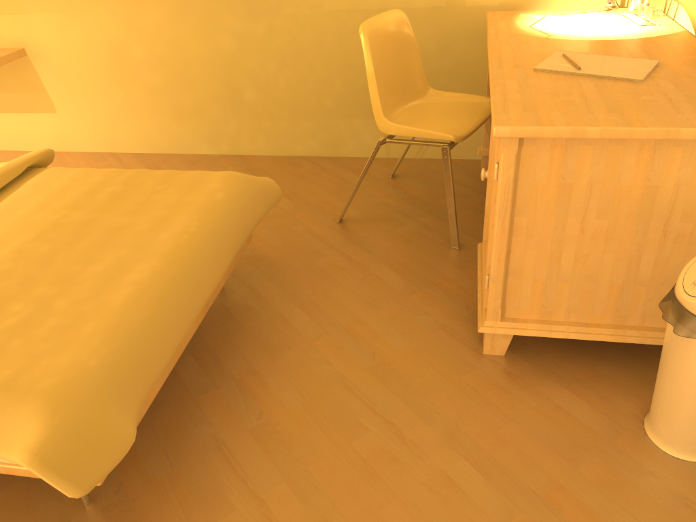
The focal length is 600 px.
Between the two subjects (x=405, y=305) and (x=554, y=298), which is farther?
(x=405, y=305)

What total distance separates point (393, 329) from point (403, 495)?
614 millimetres

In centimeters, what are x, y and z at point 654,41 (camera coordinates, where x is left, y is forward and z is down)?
(-101, 199, -73)

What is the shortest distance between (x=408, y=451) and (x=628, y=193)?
84 cm

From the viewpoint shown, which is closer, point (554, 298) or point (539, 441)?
point (539, 441)

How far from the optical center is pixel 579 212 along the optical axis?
1533mm

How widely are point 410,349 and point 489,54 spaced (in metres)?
0.99

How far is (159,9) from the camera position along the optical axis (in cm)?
291

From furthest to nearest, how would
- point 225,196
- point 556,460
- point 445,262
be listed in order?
point 445,262 > point 225,196 > point 556,460

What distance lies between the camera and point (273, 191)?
6.84 feet

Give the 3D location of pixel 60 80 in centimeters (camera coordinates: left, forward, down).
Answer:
(153, 321, -96)

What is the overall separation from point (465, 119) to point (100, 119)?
2.06 meters

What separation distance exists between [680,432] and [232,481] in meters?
1.08

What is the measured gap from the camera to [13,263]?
1580 mm

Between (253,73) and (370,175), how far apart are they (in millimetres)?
774

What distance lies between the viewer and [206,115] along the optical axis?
3.17 m

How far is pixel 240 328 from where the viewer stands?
77.9 inches

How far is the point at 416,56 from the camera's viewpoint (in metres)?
2.48

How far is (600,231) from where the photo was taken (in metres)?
1.55

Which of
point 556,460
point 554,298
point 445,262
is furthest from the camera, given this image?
point 445,262

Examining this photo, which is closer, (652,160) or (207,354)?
(652,160)

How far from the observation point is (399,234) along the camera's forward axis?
2.44m

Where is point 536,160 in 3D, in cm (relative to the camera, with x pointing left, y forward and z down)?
(-46, 148, -25)
